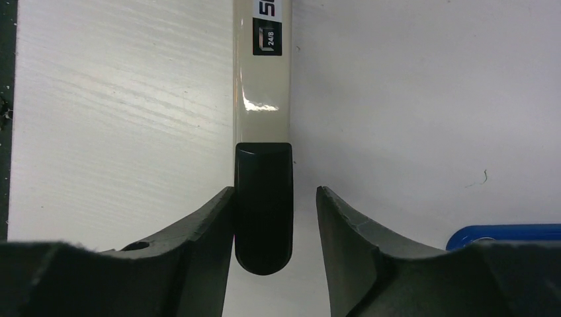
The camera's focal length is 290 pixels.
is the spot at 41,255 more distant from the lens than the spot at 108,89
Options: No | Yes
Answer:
No
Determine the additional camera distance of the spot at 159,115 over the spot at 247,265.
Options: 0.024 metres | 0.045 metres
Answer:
0.045 metres
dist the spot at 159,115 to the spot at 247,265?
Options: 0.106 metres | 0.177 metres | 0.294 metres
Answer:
0.106 metres
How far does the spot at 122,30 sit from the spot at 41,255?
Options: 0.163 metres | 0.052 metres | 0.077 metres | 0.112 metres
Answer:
0.163 metres
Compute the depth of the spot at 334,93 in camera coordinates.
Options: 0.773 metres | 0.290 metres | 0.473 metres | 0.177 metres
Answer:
0.177 metres
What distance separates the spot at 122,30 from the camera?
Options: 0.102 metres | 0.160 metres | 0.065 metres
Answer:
0.160 metres
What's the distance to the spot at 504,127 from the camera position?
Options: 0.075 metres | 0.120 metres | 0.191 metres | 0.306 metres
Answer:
0.191 metres
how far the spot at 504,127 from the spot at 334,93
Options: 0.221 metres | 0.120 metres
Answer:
0.120 metres
